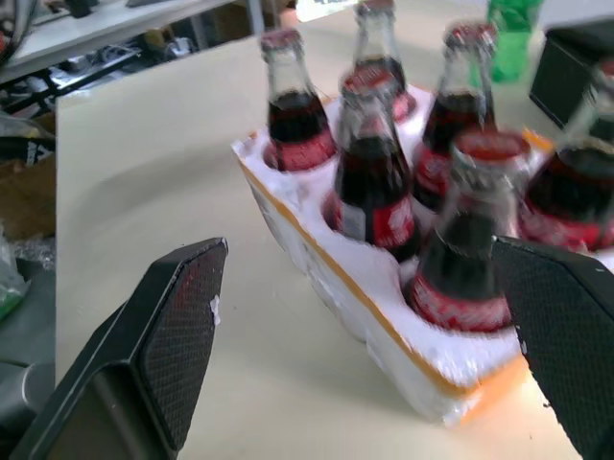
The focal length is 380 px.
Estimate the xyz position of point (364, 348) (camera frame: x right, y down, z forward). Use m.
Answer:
(0.046, 0.089, 0.284)

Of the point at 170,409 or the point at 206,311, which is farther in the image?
the point at 206,311

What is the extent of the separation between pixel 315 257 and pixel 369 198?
0.196 feet

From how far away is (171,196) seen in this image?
17.59 inches

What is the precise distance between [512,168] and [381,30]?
19.4 centimetres

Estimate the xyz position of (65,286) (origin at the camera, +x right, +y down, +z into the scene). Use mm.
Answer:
(-238, 57, 377)

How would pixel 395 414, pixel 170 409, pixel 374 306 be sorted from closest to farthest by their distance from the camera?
1. pixel 170 409
2. pixel 374 306
3. pixel 395 414

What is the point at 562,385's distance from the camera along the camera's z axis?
0.073 meters

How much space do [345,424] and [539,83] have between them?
450mm

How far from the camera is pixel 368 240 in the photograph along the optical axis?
0.241 metres

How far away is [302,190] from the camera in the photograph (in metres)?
0.271

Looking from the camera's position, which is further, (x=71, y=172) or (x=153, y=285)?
(x=71, y=172)

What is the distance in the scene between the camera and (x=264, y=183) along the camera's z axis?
0.936 ft

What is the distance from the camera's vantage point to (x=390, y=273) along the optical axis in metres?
0.214

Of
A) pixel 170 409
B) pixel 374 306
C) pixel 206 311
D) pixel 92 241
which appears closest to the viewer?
pixel 170 409

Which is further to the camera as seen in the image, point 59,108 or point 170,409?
point 59,108

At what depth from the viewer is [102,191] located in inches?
18.83

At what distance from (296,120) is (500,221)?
0.547 ft

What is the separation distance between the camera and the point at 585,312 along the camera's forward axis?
67 millimetres

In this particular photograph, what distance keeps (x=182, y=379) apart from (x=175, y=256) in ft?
0.083

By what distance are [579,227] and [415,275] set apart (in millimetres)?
88

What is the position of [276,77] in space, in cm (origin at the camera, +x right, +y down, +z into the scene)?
(-1.8, -10.5, 26.1)

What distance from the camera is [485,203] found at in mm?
149
